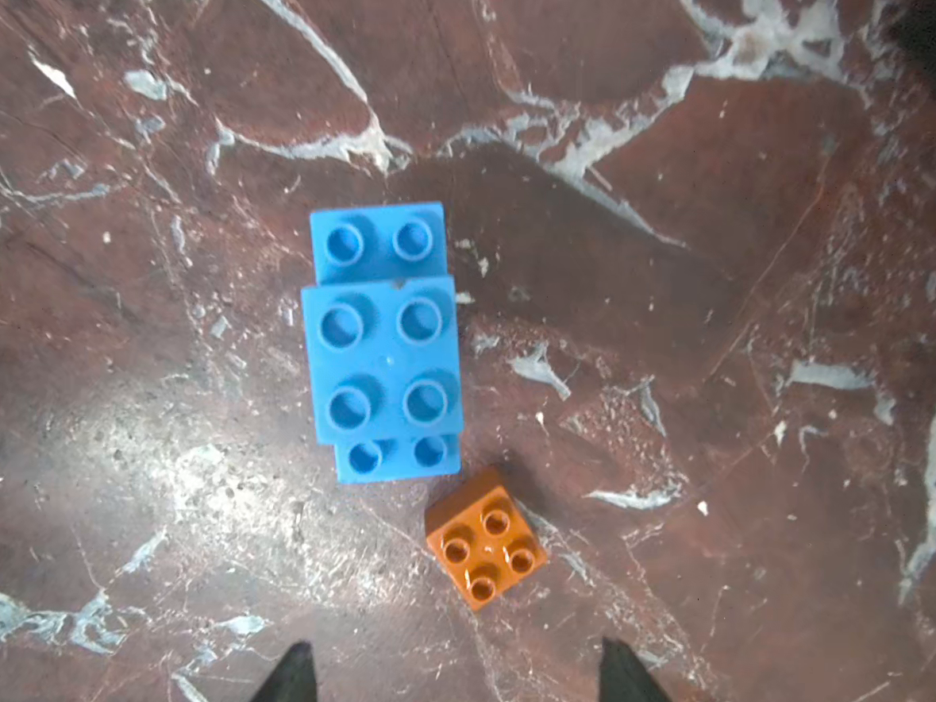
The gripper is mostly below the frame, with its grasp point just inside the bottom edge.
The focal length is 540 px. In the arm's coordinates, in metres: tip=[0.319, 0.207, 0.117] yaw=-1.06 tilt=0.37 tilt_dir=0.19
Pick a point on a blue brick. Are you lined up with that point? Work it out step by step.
Blue brick: pixel (370, 244)
Where the gripper would land: (425, 474)
Error right in the image ≈ -0.016 m
Error up in the image ≈ 0.073 m
Image right, in the arm's axes = (cos(yaw), sin(yaw)) = (cos(-1.06), sin(-1.06)) = (0.489, -0.872)
Image up, in the arm's axes = (-sin(yaw), cos(yaw)) = (0.872, 0.489)
Move = error right × image right + error up × image up = -0.016 × (0.489, -0.872) + 0.073 × (0.872, 0.489) = (0.056, 0.050) m
Goal = tip + move = (0.319, 0.207) + (0.056, 0.050) = (0.375, 0.257) m
Length of the move = √(0.056² + 0.050²) = 0.075 m
Lined up (within 0.02 m)? 0.075 ≥ 0.02, so no
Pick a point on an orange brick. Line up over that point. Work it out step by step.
Orange brick: pixel (487, 548)
Where the gripper would land: (425, 474)
Error right in the image ≈ 0.021 m
Error up in the image ≈ -0.018 m
Image right, in the arm's axes = (cos(yaw), sin(yaw)) = (cos(-1.06), sin(-1.06)) = (0.489, -0.872)
Image up, in the arm's axes = (-sin(yaw), cos(yaw)) = (0.872, 0.489)
Move = error right × image right + error up × image up = 0.021 × (0.489, -0.872) + (-0.018) × (0.872, 0.489) = (-0.005, -0.027) m
Goal = tip + move = (0.319, 0.207) + (-0.005, -0.027) = (0.314, 0.180) m
Length of the move = √((-0.005)² + (-0.027)²) = 0.027 m
Lined up to begin with (within 0.02 m)? 0.027 ≥ 0.02, so no
